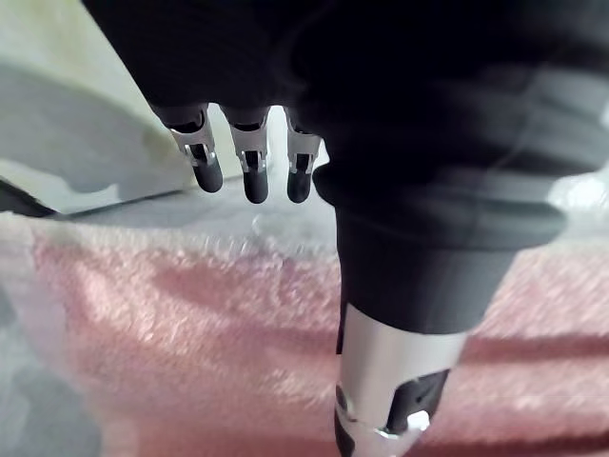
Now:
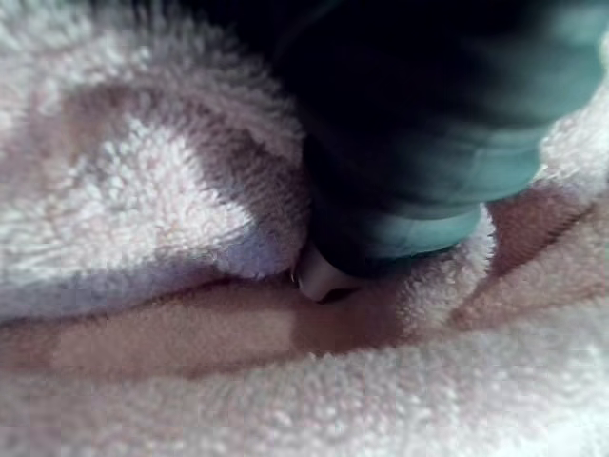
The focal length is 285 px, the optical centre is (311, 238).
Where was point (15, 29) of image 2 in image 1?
out of view
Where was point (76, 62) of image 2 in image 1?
out of view
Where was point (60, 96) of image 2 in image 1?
out of view
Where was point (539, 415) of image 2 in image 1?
out of view
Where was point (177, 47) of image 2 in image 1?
out of view
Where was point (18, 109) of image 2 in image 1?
out of view
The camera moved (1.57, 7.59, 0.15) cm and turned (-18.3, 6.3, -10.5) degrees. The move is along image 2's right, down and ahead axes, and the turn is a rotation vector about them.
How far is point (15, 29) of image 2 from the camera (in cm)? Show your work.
In image 1: out of view, so can't triangulate
Depth by eye ≈ 6.0 cm
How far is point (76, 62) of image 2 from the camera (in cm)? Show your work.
In image 1: out of view, so can't triangulate
Depth by eye ≈ 6.3 cm
